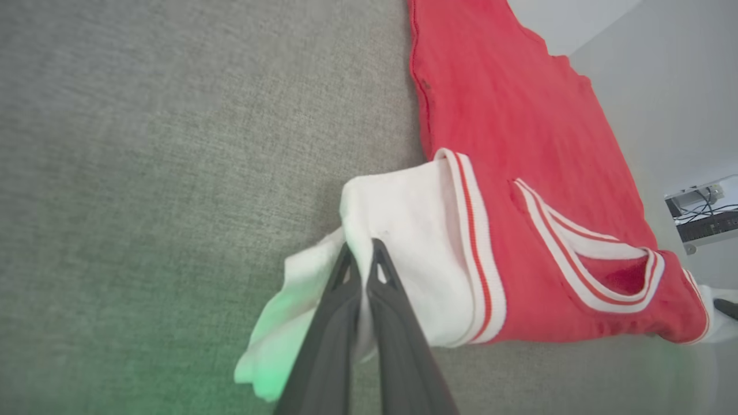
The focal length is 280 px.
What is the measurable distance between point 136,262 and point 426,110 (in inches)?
5.56

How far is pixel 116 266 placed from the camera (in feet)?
0.272

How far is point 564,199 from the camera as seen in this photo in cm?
20.2

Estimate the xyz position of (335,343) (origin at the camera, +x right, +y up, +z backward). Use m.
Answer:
(-0.007, -0.031, -0.061)

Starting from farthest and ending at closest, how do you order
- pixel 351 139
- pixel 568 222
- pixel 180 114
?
pixel 568 222
pixel 351 139
pixel 180 114

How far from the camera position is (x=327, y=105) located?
130 mm

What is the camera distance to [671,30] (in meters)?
0.546

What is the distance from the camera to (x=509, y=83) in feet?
0.674

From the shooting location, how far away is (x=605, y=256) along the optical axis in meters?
0.188

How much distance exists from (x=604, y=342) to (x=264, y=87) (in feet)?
0.894

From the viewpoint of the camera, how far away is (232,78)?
114 millimetres

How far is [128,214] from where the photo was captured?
87mm

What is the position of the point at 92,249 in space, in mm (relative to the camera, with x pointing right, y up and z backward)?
(-81, -15, -81)

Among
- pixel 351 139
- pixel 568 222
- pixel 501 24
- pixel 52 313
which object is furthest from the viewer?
pixel 501 24

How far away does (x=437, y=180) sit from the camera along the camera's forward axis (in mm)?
121

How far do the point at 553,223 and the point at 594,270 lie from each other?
0.061 m

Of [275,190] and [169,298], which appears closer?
[169,298]

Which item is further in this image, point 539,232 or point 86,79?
point 539,232

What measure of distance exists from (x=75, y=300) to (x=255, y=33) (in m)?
0.118

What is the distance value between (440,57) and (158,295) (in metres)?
0.186

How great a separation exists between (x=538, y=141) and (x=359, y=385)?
0.196 metres

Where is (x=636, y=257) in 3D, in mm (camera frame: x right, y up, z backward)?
(196, -42, -197)
